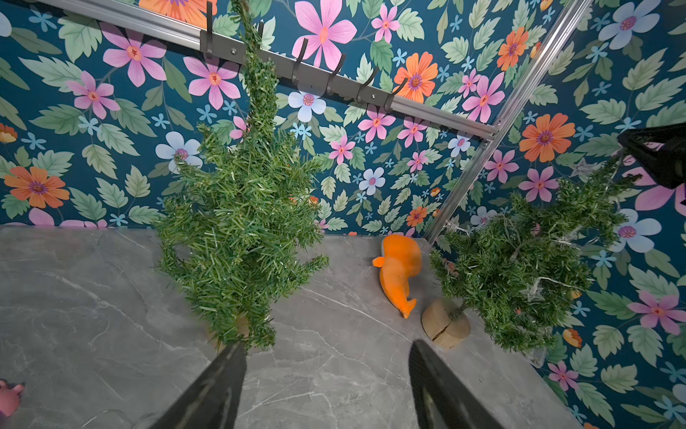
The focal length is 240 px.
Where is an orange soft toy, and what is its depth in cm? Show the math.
Pixel: (399, 270)
Endpoints: (391, 302), (401, 235)
Size in pixels = √((401 − 391)² + (302 − 235)²) = 68 px
Physical size ≈ 18.2 cm
Depth = focal length × physical size / size in pixels = 240 × 18.2 / 68 = 64.2 cm
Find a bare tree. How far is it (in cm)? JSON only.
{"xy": [242, 222], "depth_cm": 24.8}
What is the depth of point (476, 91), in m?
0.65
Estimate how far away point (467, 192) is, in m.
0.83
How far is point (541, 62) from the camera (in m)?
0.63
